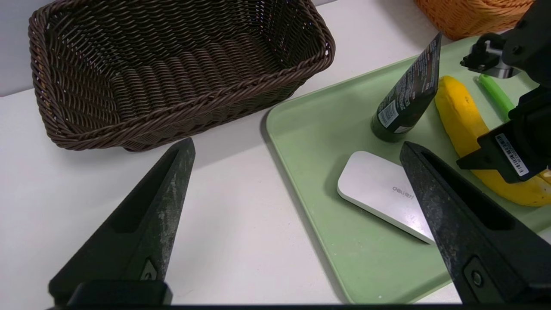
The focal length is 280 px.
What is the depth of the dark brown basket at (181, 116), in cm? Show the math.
Actual span ≈ 27.8 cm
Edge pixels: (32, 76), (313, 76)
Span in the image = 313 - 32 = 281 px
Depth = focal length × actual span / span in the image = 280 × 27.8 / 281 = 27.7 cm
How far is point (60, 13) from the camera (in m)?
0.311
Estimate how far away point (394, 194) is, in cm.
29.5
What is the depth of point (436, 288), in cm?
27.7
